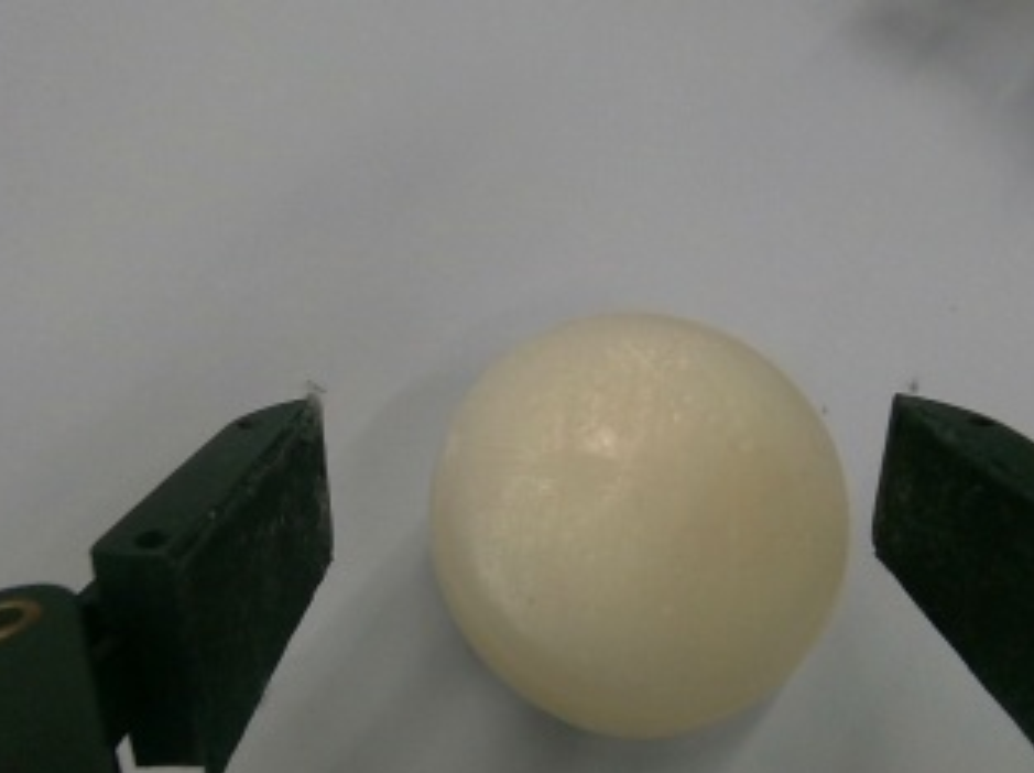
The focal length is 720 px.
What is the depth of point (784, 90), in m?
0.192
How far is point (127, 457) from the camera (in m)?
0.142
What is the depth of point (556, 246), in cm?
16.8
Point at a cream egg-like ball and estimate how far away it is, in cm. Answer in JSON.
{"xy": [642, 516], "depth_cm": 10.6}
